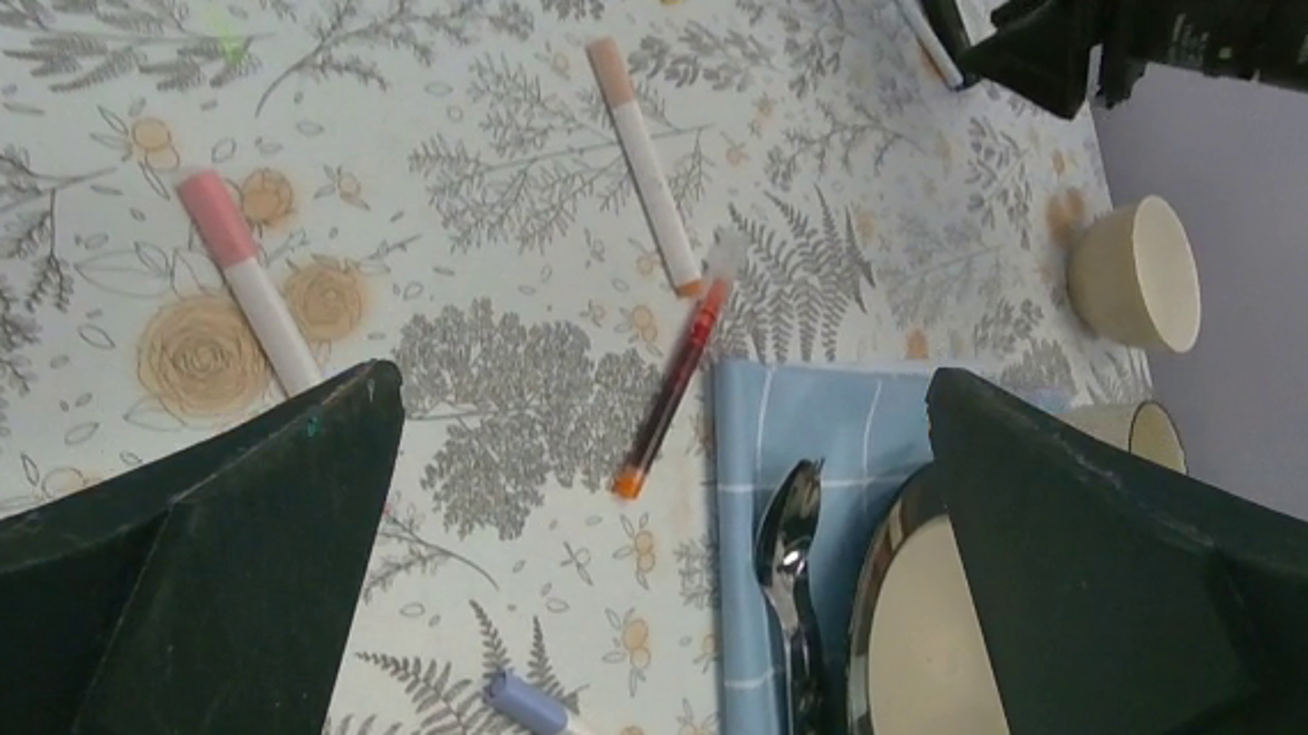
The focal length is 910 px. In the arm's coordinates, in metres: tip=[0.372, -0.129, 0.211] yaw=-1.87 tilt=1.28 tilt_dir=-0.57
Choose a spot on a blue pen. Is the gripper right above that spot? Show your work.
Blue pen: at (513, 697)
Spot straight below the gripper: (264, 460)
Error right in the picture ≈ 0.094 m
Error up in the picture ≈ -0.077 m
Picture right, in the arm's axes = (cos(yaw), sin(yaw)) = (cos(-1.87), sin(-1.87)) = (-0.295, -0.956)
Picture up, in the arm's axes = (-sin(yaw), cos(yaw)) = (0.956, -0.295)
Move = error right × picture right + error up × picture up = 0.094 × (-0.295, -0.956) + (-0.077) × (0.956, -0.295) = (-0.101, -0.067) m
Goal = tip + move = (0.372, -0.129) + (-0.101, -0.067) = (0.271, -0.196) m
Distance to move = √((-0.101)² + (-0.067)²) = 0.121 m
Lined up (within 0.02 m)? 0.121 ≥ 0.02, so no
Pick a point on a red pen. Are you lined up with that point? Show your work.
Red pen: at (722, 260)
Spot straight below the gripper: (264, 460)
Error right in the picture ≈ 0.197 m
Error up in the picture ≈ 0.108 m
Picture right, in the arm's axes = (cos(yaw), sin(yaw)) = (cos(-1.87), sin(-1.87)) = (-0.295, -0.956)
Picture up, in the arm's axes = (-sin(yaw), cos(yaw)) = (0.956, -0.295)
Move = error right × picture right + error up × picture up = 0.197 × (-0.295, -0.956) + 0.108 × (0.956, -0.295) = (0.045, -0.220) m
Goal = tip + move = (0.372, -0.129) + (0.045, -0.220) = (0.417, -0.349) m
Distance to move = √(0.045² + (-0.220)²) = 0.225 m
Lined up (within 0.02 m)? 0.225 ≥ 0.02, so no
